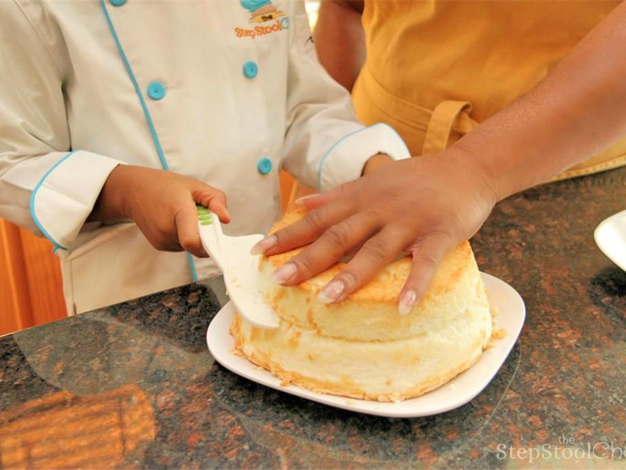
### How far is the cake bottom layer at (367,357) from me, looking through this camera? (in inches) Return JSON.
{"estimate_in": 33.7}

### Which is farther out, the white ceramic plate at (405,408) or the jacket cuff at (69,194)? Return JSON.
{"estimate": "jacket cuff"}

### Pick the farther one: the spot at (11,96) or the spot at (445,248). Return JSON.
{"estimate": "spot at (11,96)"}

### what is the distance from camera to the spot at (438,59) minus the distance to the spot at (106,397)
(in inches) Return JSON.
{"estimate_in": 17.3}

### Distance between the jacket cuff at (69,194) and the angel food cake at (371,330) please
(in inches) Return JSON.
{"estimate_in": 15.8}

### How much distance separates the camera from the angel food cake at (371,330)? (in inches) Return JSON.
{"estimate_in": 33.6}

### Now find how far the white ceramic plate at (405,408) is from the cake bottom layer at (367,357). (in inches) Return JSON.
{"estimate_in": 2.1}

